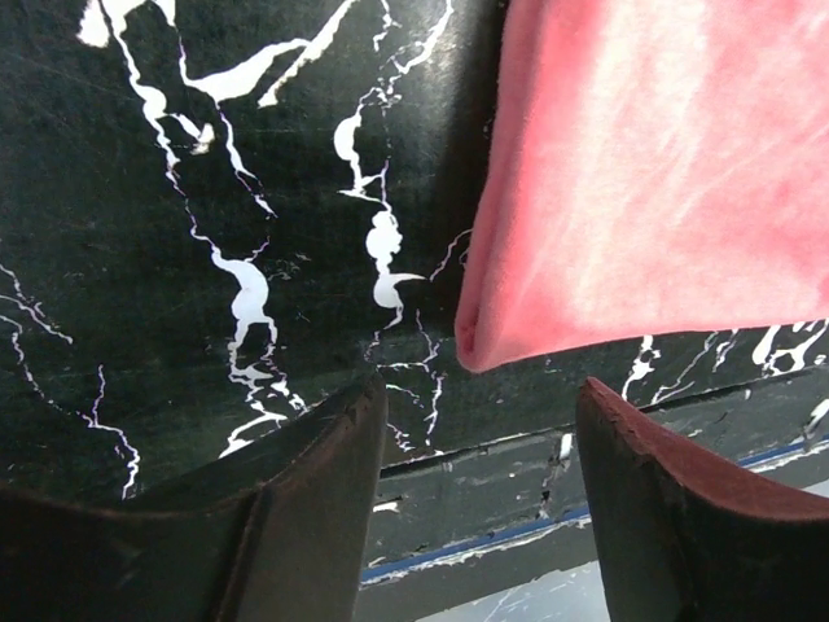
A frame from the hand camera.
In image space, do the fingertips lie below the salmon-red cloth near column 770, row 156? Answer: yes
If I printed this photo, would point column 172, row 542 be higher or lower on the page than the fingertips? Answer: lower
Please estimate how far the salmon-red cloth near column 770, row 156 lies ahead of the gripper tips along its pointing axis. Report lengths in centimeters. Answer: about 4 cm
